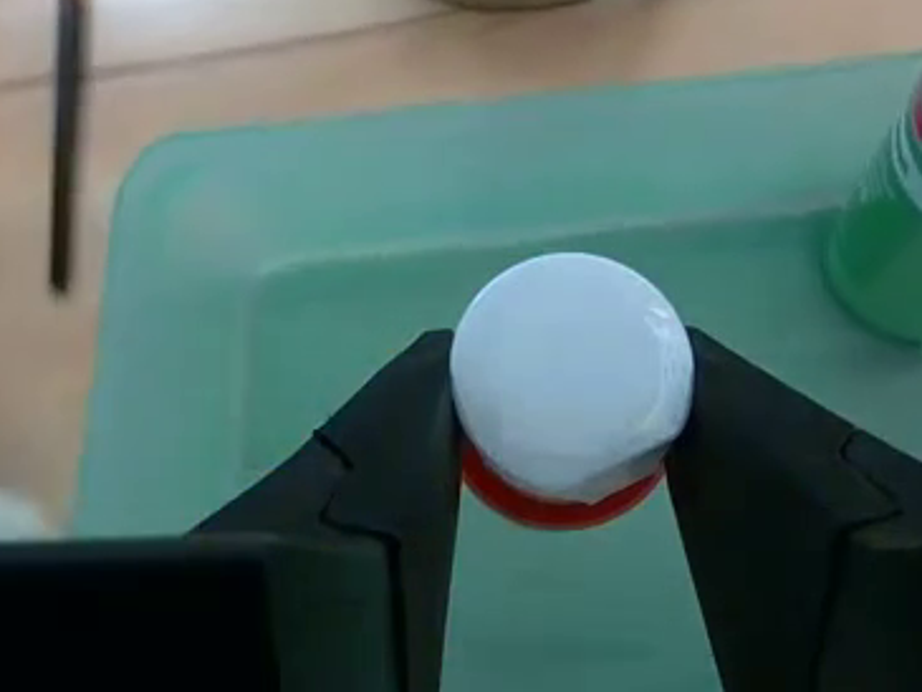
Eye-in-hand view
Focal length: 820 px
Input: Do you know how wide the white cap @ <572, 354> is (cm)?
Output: 2.7 cm
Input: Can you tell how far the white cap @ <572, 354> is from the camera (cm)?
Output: 9.0 cm
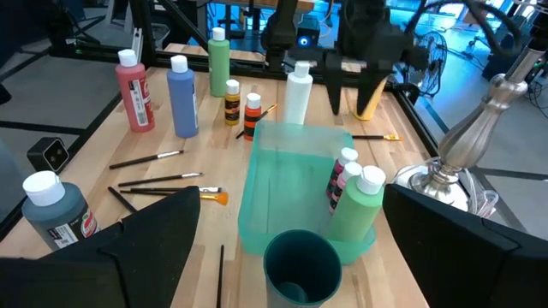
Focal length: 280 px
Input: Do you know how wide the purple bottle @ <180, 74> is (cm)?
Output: 4.5 cm
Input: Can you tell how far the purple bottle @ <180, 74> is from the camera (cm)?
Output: 49.2 cm
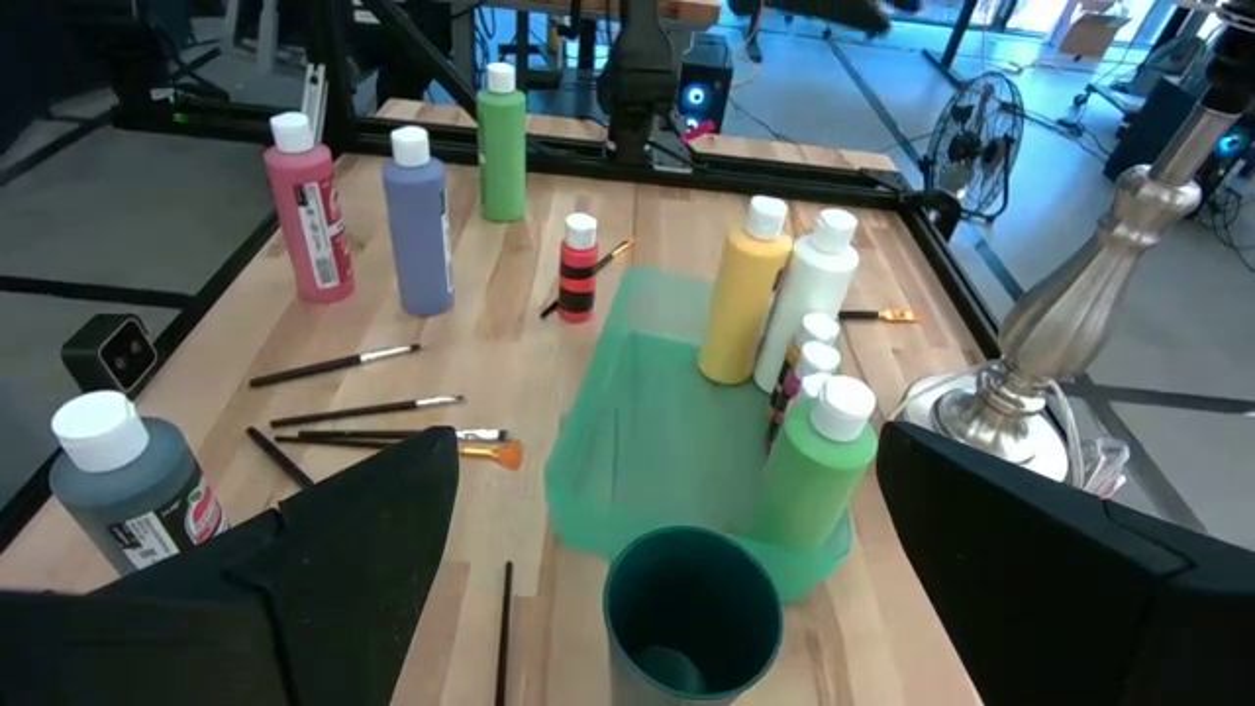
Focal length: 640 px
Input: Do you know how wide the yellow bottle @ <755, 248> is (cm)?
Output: 4.1 cm
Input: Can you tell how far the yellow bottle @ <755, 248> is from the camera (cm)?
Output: 46.2 cm
